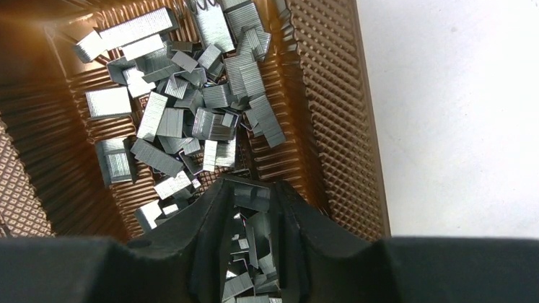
[request] For alignment with the brown tray @ (31,191), is a rightward move of the end effector required?
[reply] no
